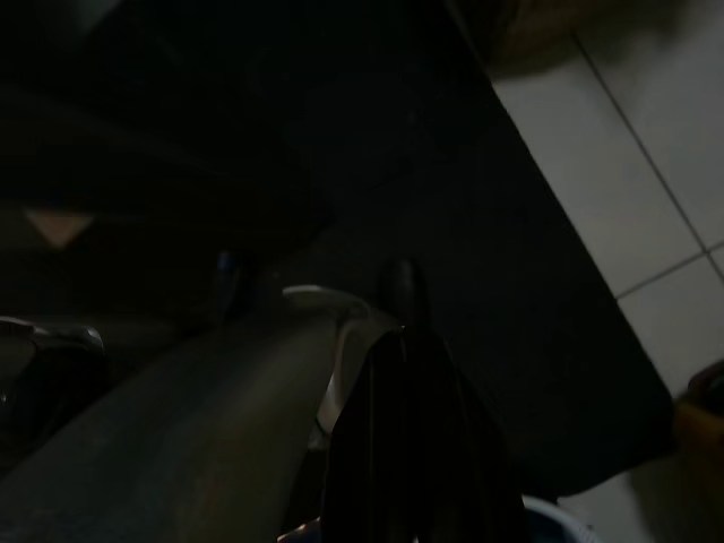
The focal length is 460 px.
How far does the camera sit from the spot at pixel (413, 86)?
24.4 inches.
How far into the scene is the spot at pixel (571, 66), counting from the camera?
22.6 inches.
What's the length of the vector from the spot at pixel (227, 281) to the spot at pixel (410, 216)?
10.6 inches.
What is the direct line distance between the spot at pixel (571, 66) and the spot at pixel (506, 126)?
4.1 inches.
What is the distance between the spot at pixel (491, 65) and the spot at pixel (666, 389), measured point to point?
18.9 inches.
